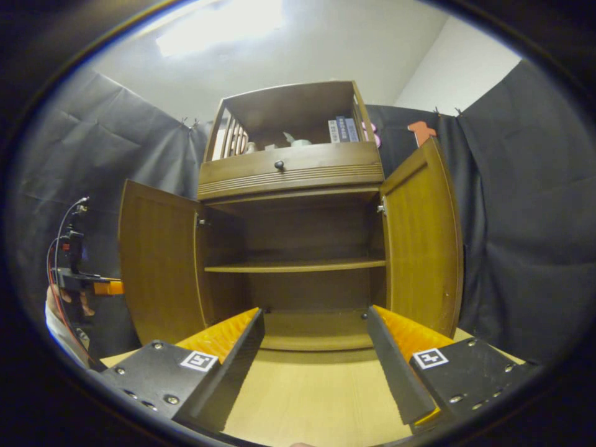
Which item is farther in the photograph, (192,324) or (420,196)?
(192,324)

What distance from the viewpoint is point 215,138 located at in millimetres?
722

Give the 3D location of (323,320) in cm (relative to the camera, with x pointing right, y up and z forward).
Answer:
(10.0, -46.0, 73.6)

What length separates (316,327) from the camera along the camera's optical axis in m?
0.67

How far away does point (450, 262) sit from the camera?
0.20m

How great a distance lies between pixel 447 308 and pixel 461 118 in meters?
1.47

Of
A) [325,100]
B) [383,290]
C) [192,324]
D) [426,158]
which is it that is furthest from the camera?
[325,100]

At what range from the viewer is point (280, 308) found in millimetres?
866

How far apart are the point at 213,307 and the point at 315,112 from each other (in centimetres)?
109.5

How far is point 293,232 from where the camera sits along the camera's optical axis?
89.4 cm

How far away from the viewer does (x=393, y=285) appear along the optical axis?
0.45m

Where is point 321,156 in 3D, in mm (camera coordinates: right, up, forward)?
(66, 223, 554)

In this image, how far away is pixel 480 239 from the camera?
71.0 centimetres

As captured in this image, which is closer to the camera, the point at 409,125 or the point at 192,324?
the point at 192,324

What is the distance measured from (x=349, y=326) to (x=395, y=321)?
66.2 centimetres

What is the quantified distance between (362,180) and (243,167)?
360 mm

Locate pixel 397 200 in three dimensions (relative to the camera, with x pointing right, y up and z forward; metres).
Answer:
(0.223, 0.061, 0.406)

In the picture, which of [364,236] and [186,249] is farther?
[364,236]

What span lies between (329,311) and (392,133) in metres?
1.14

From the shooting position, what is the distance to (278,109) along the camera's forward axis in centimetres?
88.3

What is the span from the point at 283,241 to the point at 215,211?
349 mm

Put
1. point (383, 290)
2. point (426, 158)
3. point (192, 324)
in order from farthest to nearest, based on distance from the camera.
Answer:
1. point (383, 290)
2. point (192, 324)
3. point (426, 158)

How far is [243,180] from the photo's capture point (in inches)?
22.57
